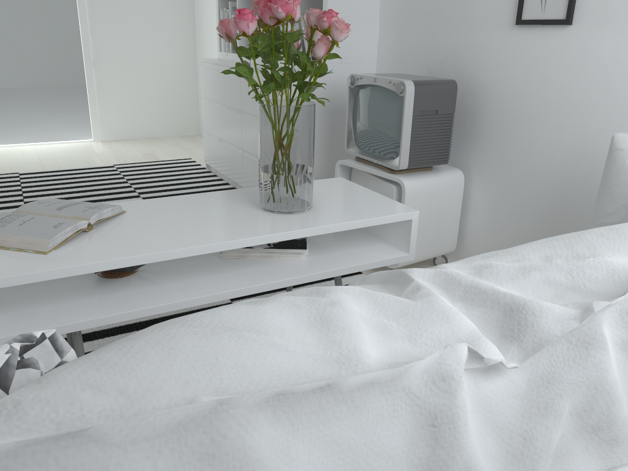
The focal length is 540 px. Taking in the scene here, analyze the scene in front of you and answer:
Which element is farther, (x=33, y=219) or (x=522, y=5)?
(x=522, y=5)

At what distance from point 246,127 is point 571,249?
3.11 metres

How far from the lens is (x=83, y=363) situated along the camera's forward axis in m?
0.20

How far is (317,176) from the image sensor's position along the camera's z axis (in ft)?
9.45

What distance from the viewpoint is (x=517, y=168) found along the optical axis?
2.14 metres

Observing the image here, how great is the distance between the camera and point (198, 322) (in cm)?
25

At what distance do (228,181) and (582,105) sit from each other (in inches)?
101

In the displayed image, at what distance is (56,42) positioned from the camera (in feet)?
31.6

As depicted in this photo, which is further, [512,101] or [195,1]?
[195,1]

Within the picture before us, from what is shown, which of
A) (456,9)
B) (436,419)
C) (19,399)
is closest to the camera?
(19,399)

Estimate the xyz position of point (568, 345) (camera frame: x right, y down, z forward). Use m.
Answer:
(0.15, 0.07, 0.32)

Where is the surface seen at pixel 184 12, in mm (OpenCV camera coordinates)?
(-1239, -2130, 5195)

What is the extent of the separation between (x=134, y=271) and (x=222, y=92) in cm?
238

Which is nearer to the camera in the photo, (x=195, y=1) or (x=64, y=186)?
(x=64, y=186)

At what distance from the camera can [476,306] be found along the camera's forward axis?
0.33 m

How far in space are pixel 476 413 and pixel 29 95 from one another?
9.56m

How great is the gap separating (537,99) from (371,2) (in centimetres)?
110

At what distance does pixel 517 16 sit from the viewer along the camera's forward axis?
2013 mm

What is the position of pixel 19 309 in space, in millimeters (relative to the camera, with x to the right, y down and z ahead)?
(-697, 175, 1287)

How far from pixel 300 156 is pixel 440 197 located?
95cm

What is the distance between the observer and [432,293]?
1.07 feet

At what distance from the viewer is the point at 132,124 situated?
529cm

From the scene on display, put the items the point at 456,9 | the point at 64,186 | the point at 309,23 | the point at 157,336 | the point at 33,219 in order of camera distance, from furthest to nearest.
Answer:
the point at 64,186 → the point at 456,9 → the point at 309,23 → the point at 33,219 → the point at 157,336
